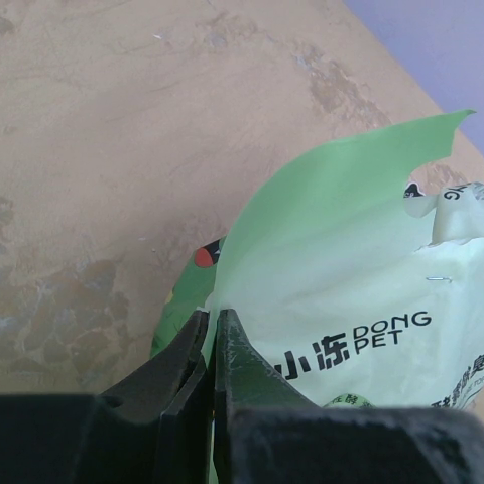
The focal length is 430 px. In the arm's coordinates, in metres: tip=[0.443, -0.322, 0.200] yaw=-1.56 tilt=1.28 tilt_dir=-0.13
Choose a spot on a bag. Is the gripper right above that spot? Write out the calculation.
Bag: pixel (370, 262)
Where the gripper would land: (116, 377)
Offset right in the picture ≈ 0.052 m
Offset up in the picture ≈ 0.022 m
Picture right, in the arm's axes = (cos(yaw), sin(yaw)) = (cos(-1.56), sin(-1.56)) = (0.011, -1.000)
Picture up, in the arm's axes = (-sin(yaw), cos(yaw)) = (1.000, 0.011)
Move = offset right · picture right + offset up · picture up = 0.052 · (0.011, -1.000) + 0.022 · (1.000, 0.011) = (0.023, -0.052) m
Goal = tip + move = (0.443, -0.322) + (0.023, -0.052) = (0.466, -0.374) m
Distance to move = √(0.023² + (-0.052)²) = 0.057 m
Lined up (within 0.02 m)? 0.057 ≥ 0.02, so no
